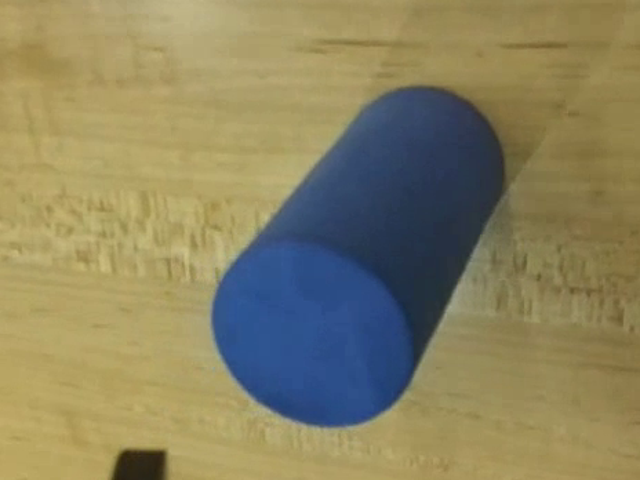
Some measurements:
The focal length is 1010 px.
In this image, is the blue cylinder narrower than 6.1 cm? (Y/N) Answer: Y.
